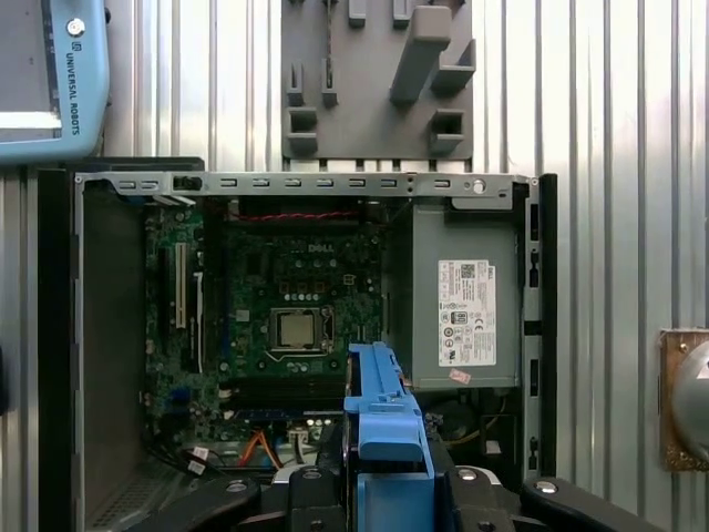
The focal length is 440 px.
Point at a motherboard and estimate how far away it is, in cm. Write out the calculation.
Pixel: (257, 304)
Endpoints: (147, 324), (382, 325)
Size in the image = √((382 − 147)² + (325 − 324)²) = 235 px
Physical size ≈ 24.3 cm
Distance = focal length × physical size / size in the image = 440 × 24.3 / 235 = 45.5 cm
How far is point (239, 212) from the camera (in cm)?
32.2
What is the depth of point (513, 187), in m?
0.31
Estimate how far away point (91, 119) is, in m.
0.42
